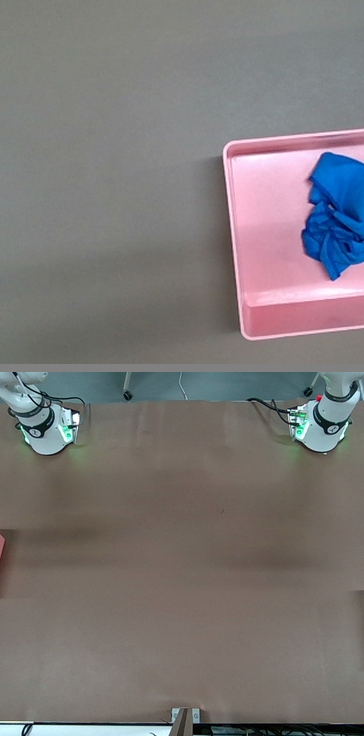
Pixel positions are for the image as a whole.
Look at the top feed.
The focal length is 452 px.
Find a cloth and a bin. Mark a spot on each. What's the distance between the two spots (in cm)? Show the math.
Cloth: at (344, 217), depth ≈ 58.5 cm
Bin: at (247, 241), depth ≈ 63.2 cm
Difference across the image ≈ 12.9 cm
Depth difference = 63.2 − 58.5 = 4.7 cm
Straight-line distance = √(difference across the image² + depth difference²) = √(12.9² + 4.7²) = 13.7 cm
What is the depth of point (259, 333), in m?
0.572
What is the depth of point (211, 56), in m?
0.600
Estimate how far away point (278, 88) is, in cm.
60.6
